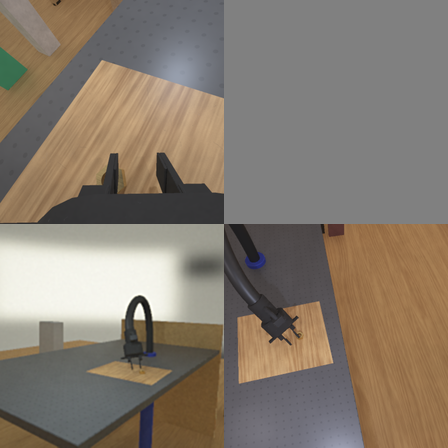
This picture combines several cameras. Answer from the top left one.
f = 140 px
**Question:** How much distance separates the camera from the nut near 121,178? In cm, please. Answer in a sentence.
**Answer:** The nut near 121,178 lies at roughly 13.1 cm from the camera.

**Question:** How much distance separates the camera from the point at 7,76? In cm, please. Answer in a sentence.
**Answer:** The point at 7,76 lies at roughly 133.8 cm from the camera.

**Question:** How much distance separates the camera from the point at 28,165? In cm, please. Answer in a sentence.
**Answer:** The point at 28,165 lies at roughly 18.1 cm from the camera.

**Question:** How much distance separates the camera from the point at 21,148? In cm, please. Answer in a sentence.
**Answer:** The point at 21,148 lies at roughly 19.4 cm from the camera.

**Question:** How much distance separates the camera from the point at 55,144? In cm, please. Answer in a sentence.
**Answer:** The point at 55,144 lies at roughly 18.1 cm from the camera.

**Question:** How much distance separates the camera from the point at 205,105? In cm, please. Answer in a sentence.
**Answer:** The point at 205,105 lies at roughly 14.7 cm from the camera.

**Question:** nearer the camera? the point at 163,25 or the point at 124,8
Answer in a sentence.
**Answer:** Of the point at 163,25 and the point at 124,8, the shallower in depth is the point at 163,25.

